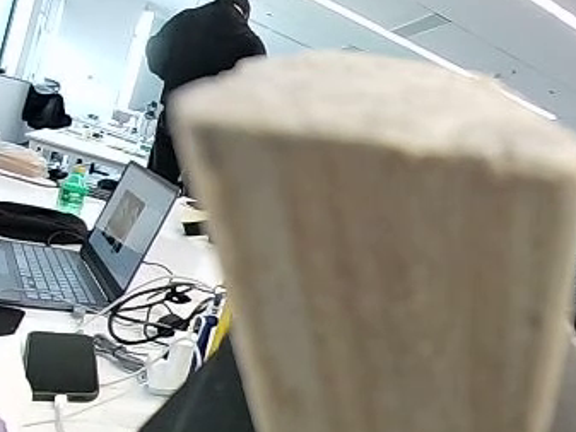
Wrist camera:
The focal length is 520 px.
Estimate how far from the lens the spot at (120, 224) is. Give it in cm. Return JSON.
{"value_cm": 112.1}
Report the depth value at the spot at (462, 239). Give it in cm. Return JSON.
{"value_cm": 4.7}
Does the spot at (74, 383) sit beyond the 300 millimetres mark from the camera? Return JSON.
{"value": true}
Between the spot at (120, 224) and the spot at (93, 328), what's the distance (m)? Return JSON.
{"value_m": 0.295}
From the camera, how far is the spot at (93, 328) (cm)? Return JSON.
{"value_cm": 87.2}
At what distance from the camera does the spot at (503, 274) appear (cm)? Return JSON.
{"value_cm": 4.7}
